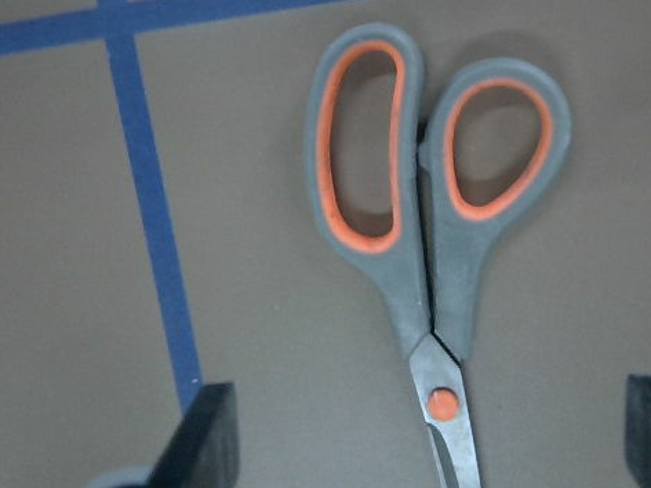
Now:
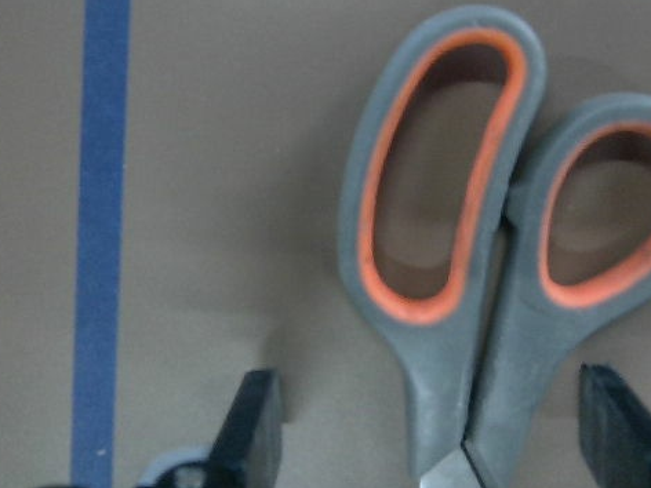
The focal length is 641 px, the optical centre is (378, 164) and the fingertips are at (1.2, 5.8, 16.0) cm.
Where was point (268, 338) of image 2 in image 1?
[286, 285]
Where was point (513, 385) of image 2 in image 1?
[452, 283]
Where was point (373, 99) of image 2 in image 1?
[309, 107]
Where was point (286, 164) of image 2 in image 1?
[266, 161]
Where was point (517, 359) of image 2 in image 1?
[451, 263]
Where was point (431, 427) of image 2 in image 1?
[404, 323]
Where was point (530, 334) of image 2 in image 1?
[455, 244]
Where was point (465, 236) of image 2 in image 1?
[392, 186]
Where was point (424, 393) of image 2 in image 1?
[393, 300]
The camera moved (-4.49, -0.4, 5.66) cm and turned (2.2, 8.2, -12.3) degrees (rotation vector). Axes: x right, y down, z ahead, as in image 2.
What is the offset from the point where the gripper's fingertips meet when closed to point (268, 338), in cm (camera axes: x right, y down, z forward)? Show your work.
Match in image 1: (286, 285)
Lens distortion: small
With the camera's turn undone = (286, 285) rotated by (-2.2, -8.2, 12.3) degrees = (162, 282)
Shift in x = 162 - 268 = -106 px
Pixels from centre = 162 - 378 = -216 px
Depth = (focal length × move right - pixels from centre × move ahead) / shift = (641 × (-4.49) - (-216) × 5.66) / (-106) = (-2878.09 - (-1222.56)) / (-106) = -1655.53 / (-106) = 15.6 cm
Right of the camera = (x - centre x) × depth / focal length = (268 - 378) × 15.6 / 641 = -2.7 cm
Down from the camera = (y - centre y) × depth / focal length = (338 - 164) × 15.6 / 641 = 4.2 cm
Offset = (right, down, depth) - fingertips = (-2.7, 4.2, 15.6) - (1.2, 5.8, 16.0) = (-3.9, -1.6, -0.4) cm
Between the fingers? maybe
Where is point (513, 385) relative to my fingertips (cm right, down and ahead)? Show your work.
Match in image 1: (452, 283)
Lens distortion: small
With the camera's turn undone = (452, 283) rotated by (-2.2, -8.2, 12.3) degrees = (331, 311)
Shift in x = 331 - 513 = -182 px
Pixels from centre = 331 - 378 = -47 px
Depth = (focal length × move right - pixels from centre × move ahead) / shift = (641 × (-4.49) - (-47) × 5.66) / (-182) = (-2878.09 - (-266.02)) / (-182) = -2612.07 / (-182) = 14.4 cm
Right of the camera = (x - centre x) × depth / focal length = (513 - 378) × 14.4 / 641 = 3.0 cm
Down from the camera = (y - centre y) × depth / focal length = (385 - 164) × 14.4 / 641 = 5.0 cm
Offset = (right, down, depth) - fingertips = (3.0, 5.0, 14.4) - (1.2, 5.8, 16.0) = (1.8, -0.8, -1.6) cm
Between the fingers? yes
